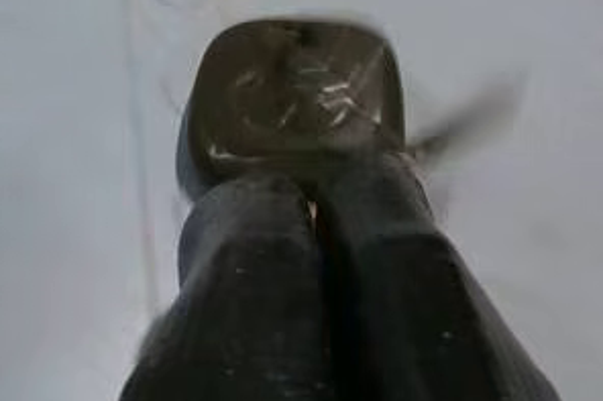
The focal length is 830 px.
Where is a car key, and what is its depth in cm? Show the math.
Pixel: (296, 98)
Edges: (185, 118), (397, 69)
Size in pixels = √((397 − 185)² + (118 − 69)²) = 218 px
Physical size ≈ 3.5 cm
Depth = focal length × physical size ÷ size in pixels = 830 × 3.5 ÷ 218 = 13.3 cm
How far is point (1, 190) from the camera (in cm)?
11.8
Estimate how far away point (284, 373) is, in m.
0.061
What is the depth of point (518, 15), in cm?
15.9
